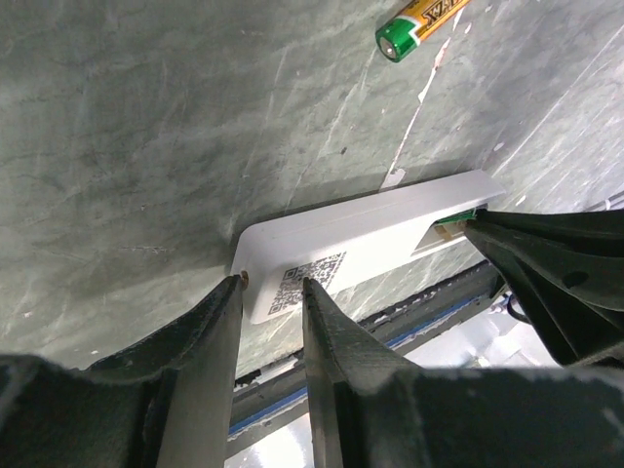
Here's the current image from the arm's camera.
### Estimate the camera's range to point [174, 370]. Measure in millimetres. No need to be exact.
66 millimeters

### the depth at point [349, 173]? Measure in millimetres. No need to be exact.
164 millimeters

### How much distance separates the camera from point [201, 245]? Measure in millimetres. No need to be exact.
142 millimeters

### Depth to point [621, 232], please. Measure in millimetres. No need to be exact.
154 millimeters

